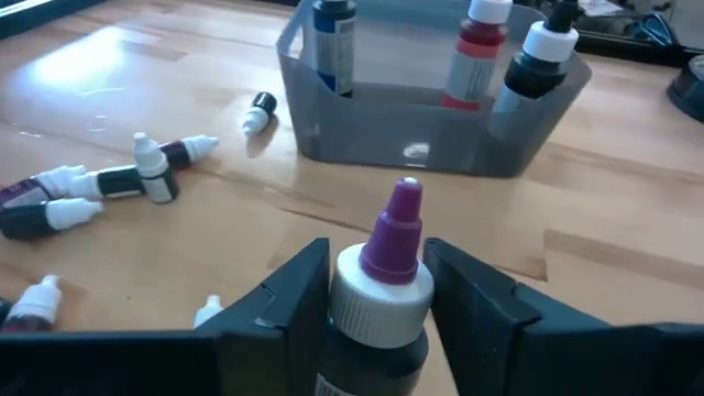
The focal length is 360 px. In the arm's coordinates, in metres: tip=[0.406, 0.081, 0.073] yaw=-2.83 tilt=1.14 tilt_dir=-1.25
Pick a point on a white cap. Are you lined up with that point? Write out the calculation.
White cap: pixel (551, 42)
Going straight down, the gripper lands at: (385, 258)
Gap right in the image ≈ 0.106 m
Gap up in the image ≈ 0.148 m
Image right, in the arm's axes = (cos(yaw), sin(yaw)) = (cos(-2.83), sin(-2.83)) = (-0.952, -0.307)
Image up, in the arm's axes = (-sin(yaw), cos(yaw)) = (0.307, -0.952)
Move = gap right · image right + gap up · image up = 0.106 · (-0.952, -0.307) + 0.148 · (0.307, -0.952) = (-0.055, -0.173) m
New position = tip + move = (0.406, 0.081) + (-0.055, -0.173) = (0.351, -0.092) m
Length of the move = √((-0.055)² + (-0.173)²) = 0.182 m
Lined up (within 0.02 m)? 0.182 ≥ 0.02, so no
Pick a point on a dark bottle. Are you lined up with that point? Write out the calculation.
Dark bottle: pixel (384, 288)
Going straight down, the gripper lands at: (385, 258)
Gap right in the image ≈ -0.002 m
Gap up in the image ≈ -0.019 m
Image right, in the arm's axes = (cos(yaw), sin(yaw)) = (cos(-2.83), sin(-2.83)) = (-0.952, -0.307)
Image up, in the arm's axes = (-sin(yaw), cos(yaw)) = (0.307, -0.952)
Move = gap right · image right + gap up · image up = -0.002 · (-0.952, -0.307) + (-0.019) · (0.307, -0.952) = (-0.004, 0.019) m
New position = tip + move = (0.406, 0.081) + (-0.004, 0.019) = (0.402, 0.100) m
Length of the move = √((-0.004)² + 0.019²) = 0.019 m
Lined up (within 0.02 m)? 0.019 < 0.02, so yes
